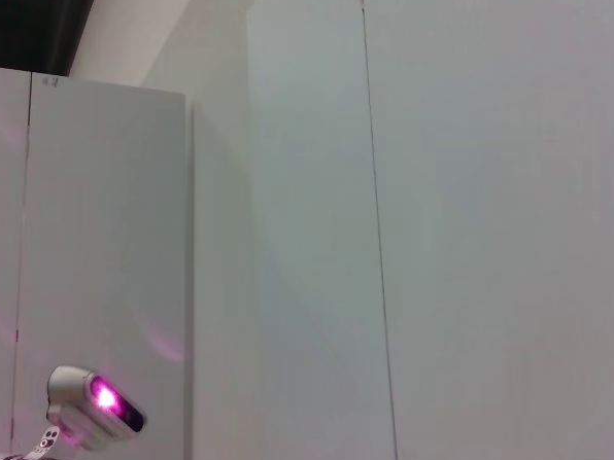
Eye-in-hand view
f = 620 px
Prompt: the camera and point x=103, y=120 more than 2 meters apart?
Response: no

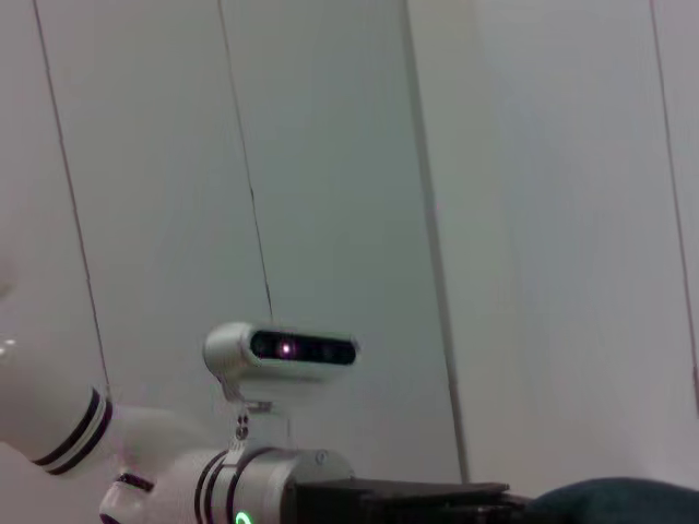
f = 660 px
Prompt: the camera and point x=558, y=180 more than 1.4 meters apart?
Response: no

